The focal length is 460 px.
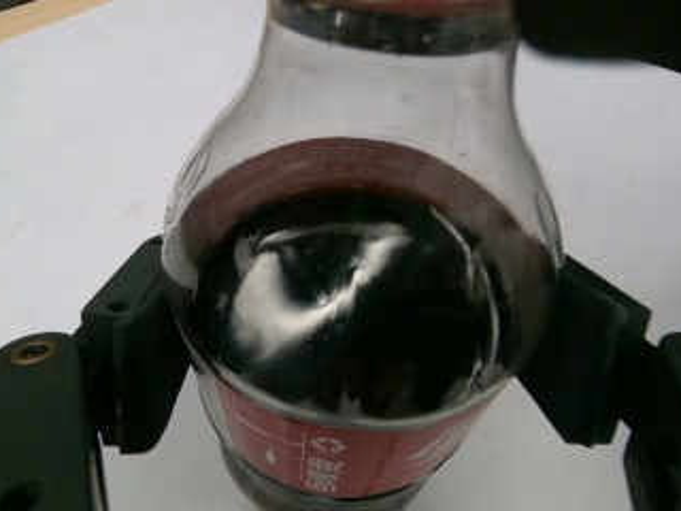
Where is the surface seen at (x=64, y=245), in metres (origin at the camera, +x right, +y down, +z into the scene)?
(-0.141, -0.005, 0.226)

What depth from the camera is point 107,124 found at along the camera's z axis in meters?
0.288

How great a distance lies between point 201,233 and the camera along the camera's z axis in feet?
0.248

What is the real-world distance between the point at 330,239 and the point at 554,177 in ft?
0.888

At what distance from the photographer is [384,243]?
0.226 ft

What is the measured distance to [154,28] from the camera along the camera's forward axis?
369mm

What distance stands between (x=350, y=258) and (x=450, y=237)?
1.6 cm

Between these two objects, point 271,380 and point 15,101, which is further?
point 15,101

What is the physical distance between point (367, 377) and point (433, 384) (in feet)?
0.034

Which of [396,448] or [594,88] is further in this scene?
[594,88]

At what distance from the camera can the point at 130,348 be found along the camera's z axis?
0.243 ft

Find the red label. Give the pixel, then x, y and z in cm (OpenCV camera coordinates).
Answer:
[337, 452], at (-0.1, 3.2, 7.6)

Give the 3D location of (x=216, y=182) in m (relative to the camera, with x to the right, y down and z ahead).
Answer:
(-0.021, -0.012, 0.075)

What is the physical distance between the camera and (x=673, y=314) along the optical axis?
0.787ft

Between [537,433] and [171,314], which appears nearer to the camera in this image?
[171,314]

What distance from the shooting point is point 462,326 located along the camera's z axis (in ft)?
0.236

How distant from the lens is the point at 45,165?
0.852 feet

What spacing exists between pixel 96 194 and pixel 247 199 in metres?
0.216
